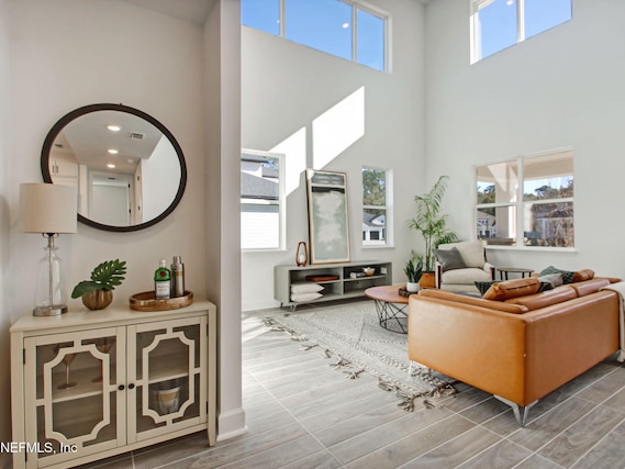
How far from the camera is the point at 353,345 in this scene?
11.2ft

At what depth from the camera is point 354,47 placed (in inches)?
242

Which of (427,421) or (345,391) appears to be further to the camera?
(345,391)

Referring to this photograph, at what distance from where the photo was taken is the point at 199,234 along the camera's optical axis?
220cm

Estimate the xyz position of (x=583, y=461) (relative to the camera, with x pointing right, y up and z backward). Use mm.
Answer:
(1354, -1136, -1739)

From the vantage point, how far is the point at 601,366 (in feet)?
9.56

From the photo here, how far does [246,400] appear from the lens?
2.36 m

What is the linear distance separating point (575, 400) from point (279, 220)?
3.92 meters

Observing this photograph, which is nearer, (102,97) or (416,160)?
(102,97)

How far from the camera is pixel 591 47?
485 cm

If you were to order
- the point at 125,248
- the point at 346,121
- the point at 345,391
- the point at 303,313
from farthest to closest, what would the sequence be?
the point at 346,121
the point at 303,313
the point at 345,391
the point at 125,248

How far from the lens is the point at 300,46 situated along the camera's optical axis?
5393mm

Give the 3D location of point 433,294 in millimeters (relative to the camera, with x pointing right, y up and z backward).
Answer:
(888, -445, -2547)

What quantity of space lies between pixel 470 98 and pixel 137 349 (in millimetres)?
6618

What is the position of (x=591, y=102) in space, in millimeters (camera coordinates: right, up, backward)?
(3865, 1827, -4828)

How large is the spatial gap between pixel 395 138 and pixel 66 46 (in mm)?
5553

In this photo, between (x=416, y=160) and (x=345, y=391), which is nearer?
(x=345, y=391)

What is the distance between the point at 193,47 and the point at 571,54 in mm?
5514

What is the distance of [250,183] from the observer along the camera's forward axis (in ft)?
16.6

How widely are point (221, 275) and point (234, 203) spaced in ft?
1.35

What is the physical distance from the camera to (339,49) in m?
6.02

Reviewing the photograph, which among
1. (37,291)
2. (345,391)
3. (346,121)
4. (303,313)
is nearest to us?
(37,291)

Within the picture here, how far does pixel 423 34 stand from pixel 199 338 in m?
7.50
